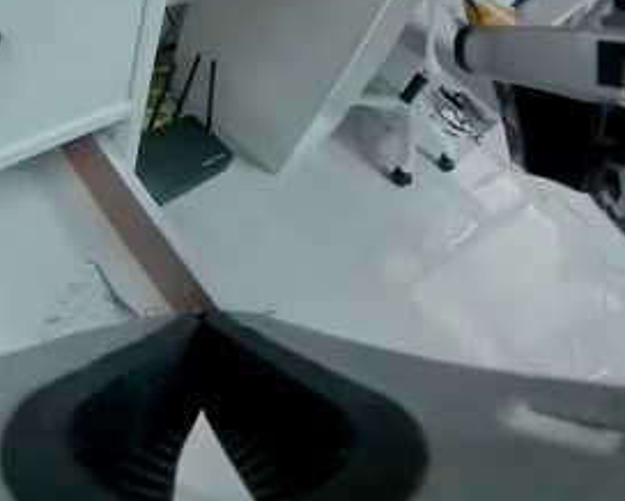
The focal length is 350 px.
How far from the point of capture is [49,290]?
276 millimetres

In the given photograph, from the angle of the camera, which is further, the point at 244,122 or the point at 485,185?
the point at 485,185

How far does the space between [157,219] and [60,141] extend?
4.21 inches

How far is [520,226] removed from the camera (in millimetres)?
1447

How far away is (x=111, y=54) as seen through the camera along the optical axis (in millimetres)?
163

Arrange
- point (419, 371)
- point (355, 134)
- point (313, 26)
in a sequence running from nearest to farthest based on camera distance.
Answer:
1. point (419, 371)
2. point (313, 26)
3. point (355, 134)

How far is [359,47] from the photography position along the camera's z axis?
0.611 m

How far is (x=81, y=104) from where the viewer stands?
17.4 centimetres

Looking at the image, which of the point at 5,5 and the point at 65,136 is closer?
the point at 5,5

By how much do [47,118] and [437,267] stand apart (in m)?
1.064

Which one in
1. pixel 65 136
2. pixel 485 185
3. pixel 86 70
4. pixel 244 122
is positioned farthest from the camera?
pixel 485 185

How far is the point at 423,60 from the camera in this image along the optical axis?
86.0cm

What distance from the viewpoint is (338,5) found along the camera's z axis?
0.569 meters

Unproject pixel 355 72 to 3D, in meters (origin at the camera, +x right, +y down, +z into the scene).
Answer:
(0.130, -0.448, 0.839)

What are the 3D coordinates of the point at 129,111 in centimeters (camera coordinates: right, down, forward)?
(-13.3, -10.0, 21.7)

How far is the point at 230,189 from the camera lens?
834mm

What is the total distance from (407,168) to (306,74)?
0.537 metres

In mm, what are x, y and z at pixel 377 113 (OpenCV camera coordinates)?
(275, -516, 1319)

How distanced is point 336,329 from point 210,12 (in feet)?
2.677

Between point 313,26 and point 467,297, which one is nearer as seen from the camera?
point 313,26

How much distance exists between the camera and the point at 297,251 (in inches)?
33.67

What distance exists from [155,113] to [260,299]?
21.38 inches

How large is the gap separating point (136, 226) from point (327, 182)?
76.3 cm
